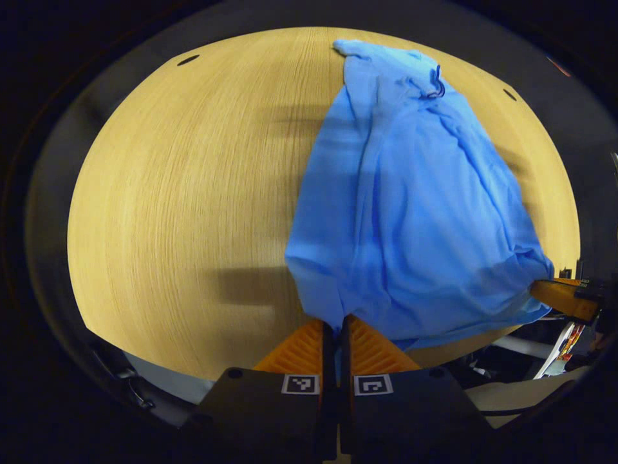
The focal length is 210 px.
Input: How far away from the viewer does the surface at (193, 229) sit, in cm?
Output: 17.5 centimetres.
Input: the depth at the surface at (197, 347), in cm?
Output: I'd estimate 16.7 centimetres.
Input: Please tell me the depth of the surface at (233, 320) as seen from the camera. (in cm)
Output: Close to 17.1 centimetres.
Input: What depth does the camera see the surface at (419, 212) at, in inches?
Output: It's about 6.7 inches away.
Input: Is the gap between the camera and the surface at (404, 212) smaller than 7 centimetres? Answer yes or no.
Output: No.
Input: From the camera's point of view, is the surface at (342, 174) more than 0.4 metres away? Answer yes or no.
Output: No.
